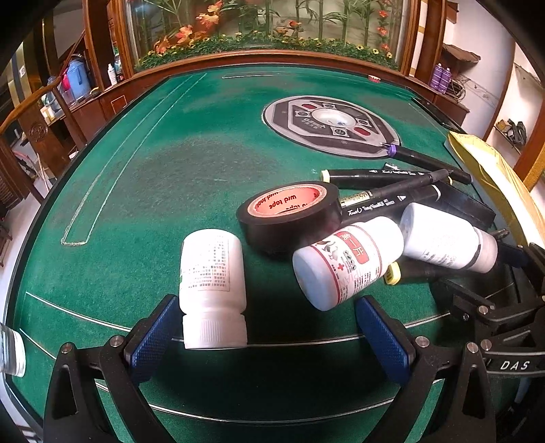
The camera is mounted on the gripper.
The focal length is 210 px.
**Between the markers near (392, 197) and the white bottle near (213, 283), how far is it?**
12.8 centimeters

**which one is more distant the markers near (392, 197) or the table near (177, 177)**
The table

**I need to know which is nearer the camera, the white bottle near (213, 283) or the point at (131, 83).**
The white bottle near (213, 283)

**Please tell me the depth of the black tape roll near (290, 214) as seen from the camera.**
10.1 centimeters

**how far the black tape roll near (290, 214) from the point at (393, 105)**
43.1 centimeters

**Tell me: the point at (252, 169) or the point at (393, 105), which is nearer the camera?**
The point at (252, 169)

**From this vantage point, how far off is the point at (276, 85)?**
33.6 centimeters

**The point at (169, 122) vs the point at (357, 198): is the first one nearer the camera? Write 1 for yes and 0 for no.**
0

